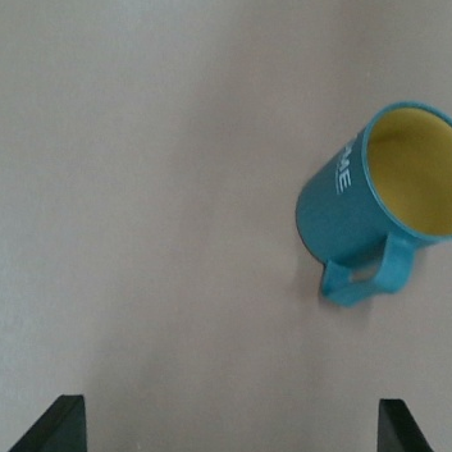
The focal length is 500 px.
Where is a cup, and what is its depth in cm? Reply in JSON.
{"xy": [402, 188], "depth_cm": 32.1}
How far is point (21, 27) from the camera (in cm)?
30.6
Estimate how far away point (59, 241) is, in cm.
27.6
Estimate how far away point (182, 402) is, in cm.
27.4
